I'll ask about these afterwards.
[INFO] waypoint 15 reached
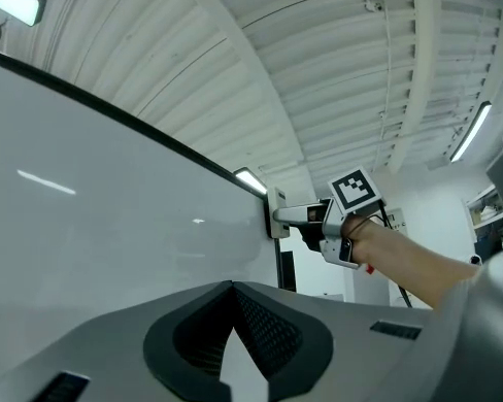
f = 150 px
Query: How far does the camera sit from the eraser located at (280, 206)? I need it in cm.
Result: approx. 33.9 centimeters
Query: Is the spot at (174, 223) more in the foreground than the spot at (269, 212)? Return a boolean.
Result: true
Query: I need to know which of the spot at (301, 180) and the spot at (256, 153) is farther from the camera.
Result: the spot at (301, 180)
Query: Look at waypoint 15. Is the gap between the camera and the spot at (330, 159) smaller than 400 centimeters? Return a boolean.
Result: true
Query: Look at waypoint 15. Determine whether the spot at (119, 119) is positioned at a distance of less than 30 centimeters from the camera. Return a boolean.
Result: true
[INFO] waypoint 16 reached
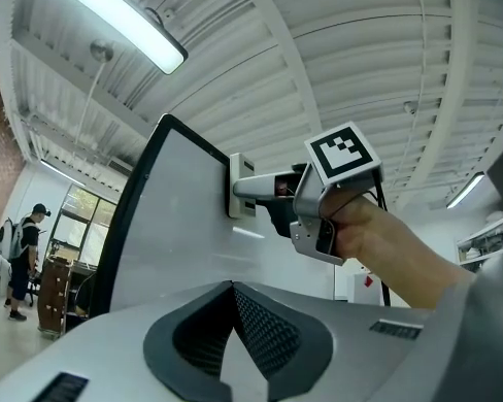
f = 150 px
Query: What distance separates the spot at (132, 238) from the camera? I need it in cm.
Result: approx. 13.9 centimeters
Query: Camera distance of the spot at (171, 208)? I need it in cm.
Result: approx. 18.6 centimeters
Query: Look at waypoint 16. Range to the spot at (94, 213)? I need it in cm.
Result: approx. 320.4 centimeters
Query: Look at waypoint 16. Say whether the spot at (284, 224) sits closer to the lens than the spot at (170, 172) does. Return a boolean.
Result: false
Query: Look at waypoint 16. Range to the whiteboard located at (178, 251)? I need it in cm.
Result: approx. 16.8 centimeters
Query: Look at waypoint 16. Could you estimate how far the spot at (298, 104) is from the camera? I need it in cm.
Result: approx. 133.5 centimeters
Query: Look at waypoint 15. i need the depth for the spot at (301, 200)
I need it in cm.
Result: approx. 332.1 centimeters
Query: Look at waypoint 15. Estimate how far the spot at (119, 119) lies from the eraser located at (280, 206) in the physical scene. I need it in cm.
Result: approx. 32.1 centimeters
